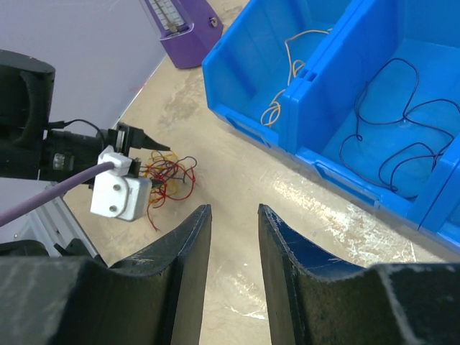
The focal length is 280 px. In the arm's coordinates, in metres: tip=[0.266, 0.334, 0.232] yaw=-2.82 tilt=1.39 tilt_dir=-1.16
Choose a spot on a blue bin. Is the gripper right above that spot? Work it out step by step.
Blue bin: pixel (246, 66)
Where the gripper would land: (322, 272)
Offset right in the picture ≈ -0.053 m
Offset up in the picture ≈ 0.284 m
Picture right, in the arm's axes = (cos(yaw), sin(yaw)) = (cos(-2.82), sin(-2.82)) = (-0.949, -0.316)
Picture up, in the arm's axes = (-sin(yaw), cos(yaw)) = (0.316, -0.949)
Move = offset right × picture right + offset up × picture up = -0.053 × (-0.949, -0.316) + 0.284 × (0.316, -0.949) = (0.140, -0.253) m
Target = tip + move = (0.266, 0.334) + (0.140, -0.253) = (0.406, 0.081) m
Length of the move = √(0.140² + (-0.253)²) = 0.289 m
Lined up (within 0.02 m)? 0.289 ≥ 0.02, so no
